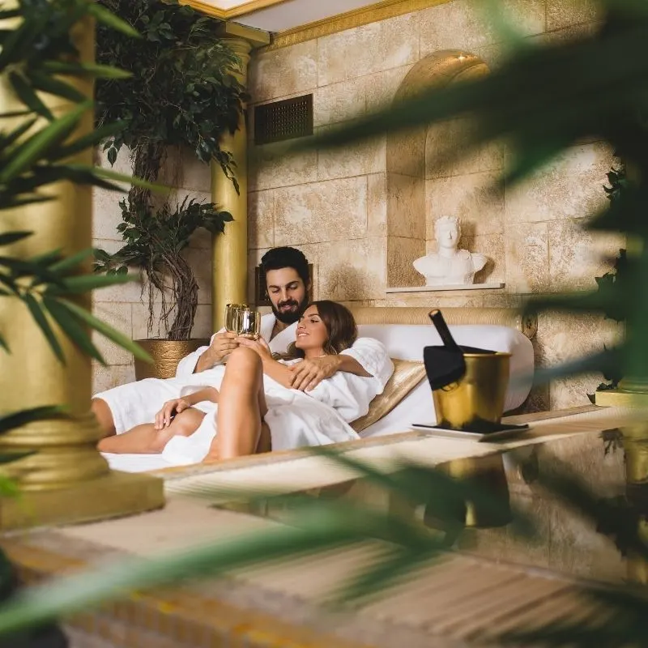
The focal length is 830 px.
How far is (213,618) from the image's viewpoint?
625mm

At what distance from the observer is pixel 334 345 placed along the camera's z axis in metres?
3.90

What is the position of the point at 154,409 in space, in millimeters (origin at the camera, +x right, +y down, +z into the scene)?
(-753, 379, 3688)

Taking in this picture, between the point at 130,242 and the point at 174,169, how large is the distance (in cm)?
76

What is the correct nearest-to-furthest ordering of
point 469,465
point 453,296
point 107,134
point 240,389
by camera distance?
point 107,134
point 469,465
point 240,389
point 453,296

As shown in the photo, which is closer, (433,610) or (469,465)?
(433,610)

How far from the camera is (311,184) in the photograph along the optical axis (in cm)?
575

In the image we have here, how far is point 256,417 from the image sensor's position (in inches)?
106

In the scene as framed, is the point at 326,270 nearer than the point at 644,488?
No

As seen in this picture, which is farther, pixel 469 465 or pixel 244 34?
pixel 244 34

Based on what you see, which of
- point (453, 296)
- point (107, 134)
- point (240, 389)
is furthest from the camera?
point (453, 296)

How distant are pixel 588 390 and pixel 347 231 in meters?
1.88

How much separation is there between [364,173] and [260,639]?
16.1 ft

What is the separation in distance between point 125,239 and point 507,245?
2472 millimetres

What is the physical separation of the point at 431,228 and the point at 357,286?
0.70 meters

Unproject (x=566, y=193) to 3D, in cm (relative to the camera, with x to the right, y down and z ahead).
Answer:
(141, -76, 481)

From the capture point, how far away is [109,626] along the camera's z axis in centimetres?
69

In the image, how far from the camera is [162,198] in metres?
5.79

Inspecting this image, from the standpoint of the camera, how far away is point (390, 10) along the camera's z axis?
5348mm

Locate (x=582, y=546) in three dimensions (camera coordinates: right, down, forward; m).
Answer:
(0.17, 0.15, 0.56)

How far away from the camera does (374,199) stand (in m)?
5.33

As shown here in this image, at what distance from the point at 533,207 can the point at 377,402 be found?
182cm

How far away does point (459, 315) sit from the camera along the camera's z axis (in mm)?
4750
